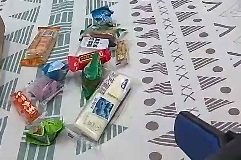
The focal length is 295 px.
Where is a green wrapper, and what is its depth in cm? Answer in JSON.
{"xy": [45, 130], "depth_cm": 39.2}
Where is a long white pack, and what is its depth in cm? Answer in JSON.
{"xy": [104, 106], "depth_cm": 40.7}
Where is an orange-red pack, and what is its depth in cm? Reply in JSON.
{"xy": [26, 105], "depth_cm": 43.6}
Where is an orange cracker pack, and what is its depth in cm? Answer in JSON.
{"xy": [40, 46], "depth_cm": 54.2}
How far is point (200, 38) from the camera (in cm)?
51.5
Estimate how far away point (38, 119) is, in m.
0.436
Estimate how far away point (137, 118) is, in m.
0.404
